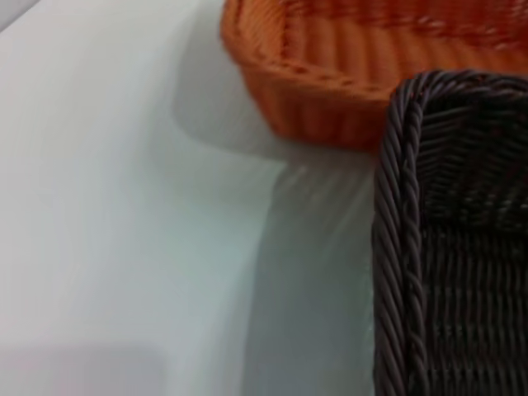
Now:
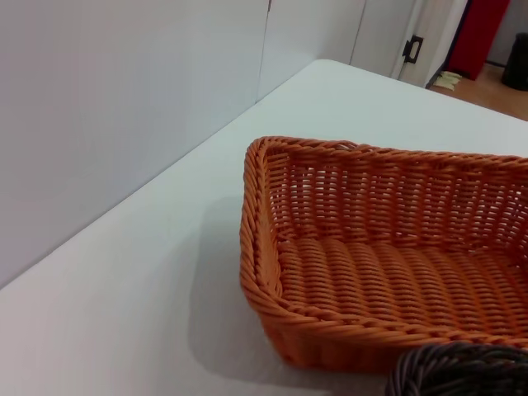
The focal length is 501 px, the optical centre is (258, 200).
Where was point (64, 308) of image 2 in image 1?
[17, 101]
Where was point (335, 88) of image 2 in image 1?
out of view
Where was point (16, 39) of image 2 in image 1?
out of view
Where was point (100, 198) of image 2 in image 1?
out of view
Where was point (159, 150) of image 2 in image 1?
out of view
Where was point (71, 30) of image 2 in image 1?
out of view
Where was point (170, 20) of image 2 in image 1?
out of view
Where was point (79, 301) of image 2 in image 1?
[32, 93]
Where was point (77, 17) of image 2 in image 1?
out of view
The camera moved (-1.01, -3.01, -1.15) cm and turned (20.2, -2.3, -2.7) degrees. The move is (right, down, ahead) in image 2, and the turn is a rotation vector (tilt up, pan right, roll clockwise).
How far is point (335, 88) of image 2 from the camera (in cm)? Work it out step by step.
Same point in image 1: out of view, so can't triangulate
Depth: about 77.0 cm
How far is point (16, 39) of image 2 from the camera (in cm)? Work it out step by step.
Same point in image 1: out of view, so can't triangulate
Depth: about 31.0 cm
